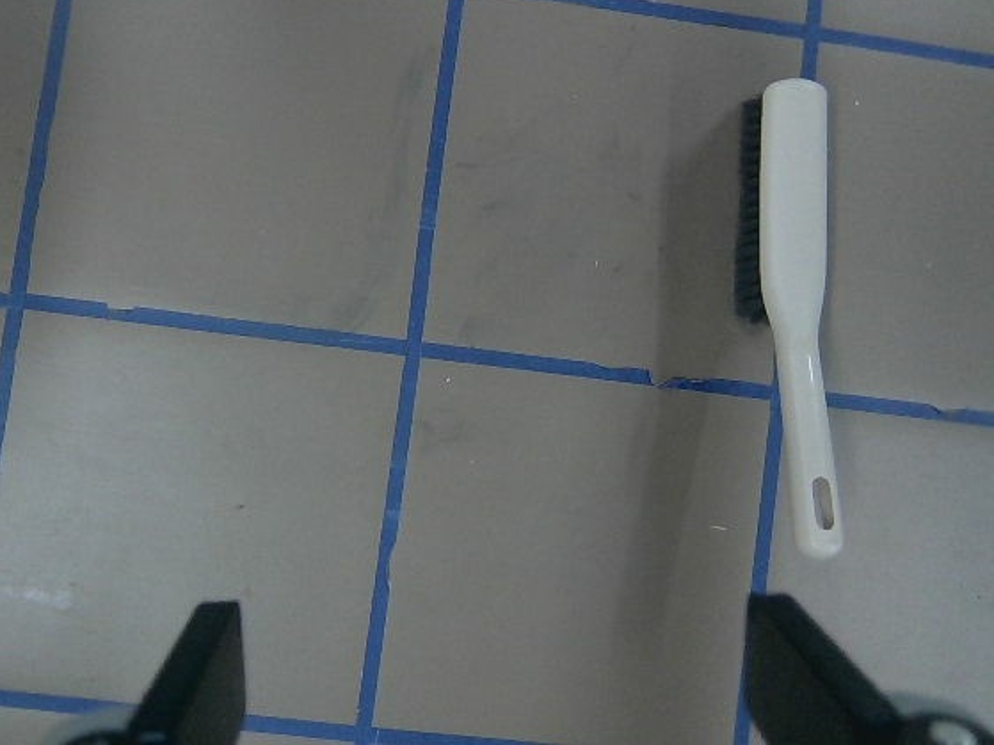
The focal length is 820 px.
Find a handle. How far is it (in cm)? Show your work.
Pixel: (813, 495)
Opposite edges: (793, 340), (822, 557)
Apparent size = sqrt((822 - 793)^2 + (557 - 340)^2) = 219 px
True size ≈ 12.2 cm
Distance = focal length * true size / apparent size = 820 * 12.2 / 219 = 45.7 cm
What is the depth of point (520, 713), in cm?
51.3
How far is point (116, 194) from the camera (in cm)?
51.1
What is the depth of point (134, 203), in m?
0.512
